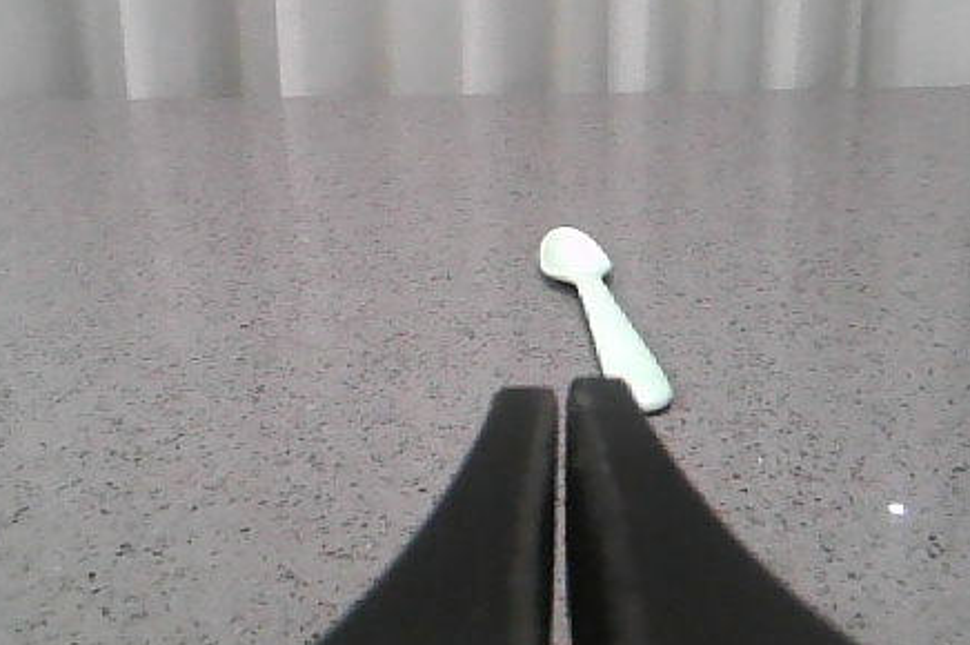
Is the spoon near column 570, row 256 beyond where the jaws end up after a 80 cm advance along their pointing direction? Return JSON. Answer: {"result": false}
